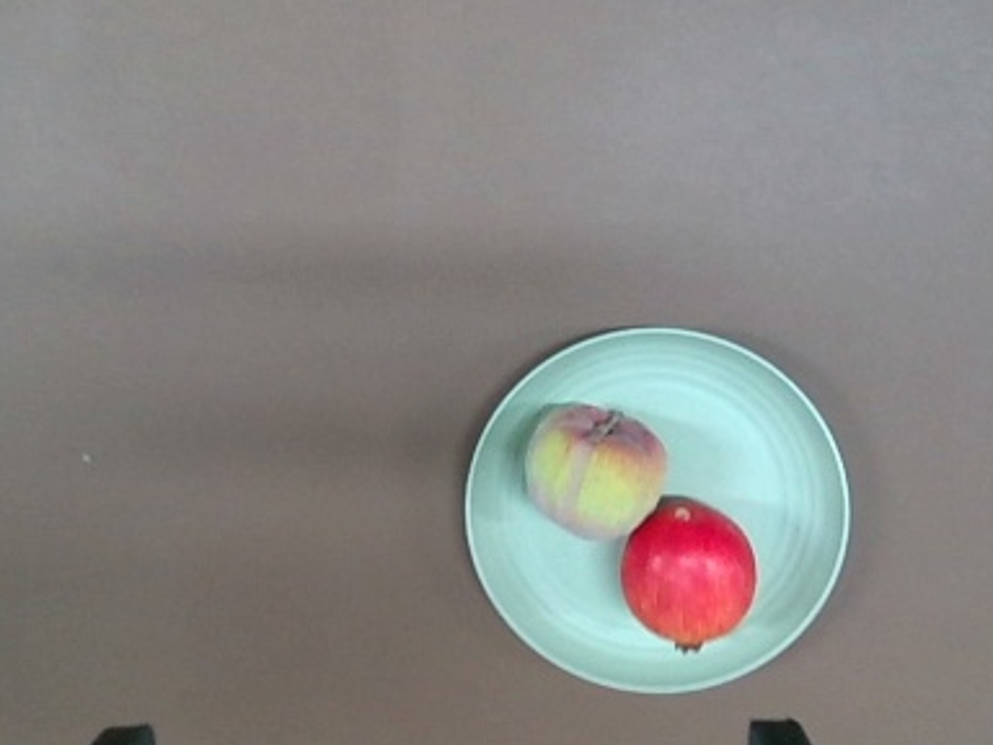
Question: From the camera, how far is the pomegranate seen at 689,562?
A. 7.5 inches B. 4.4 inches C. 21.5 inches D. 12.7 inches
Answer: C. 21.5 inches

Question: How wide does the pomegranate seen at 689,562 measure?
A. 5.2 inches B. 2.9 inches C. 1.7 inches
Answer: B. 2.9 inches

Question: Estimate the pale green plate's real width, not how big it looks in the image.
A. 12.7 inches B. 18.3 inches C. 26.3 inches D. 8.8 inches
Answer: D. 8.8 inches

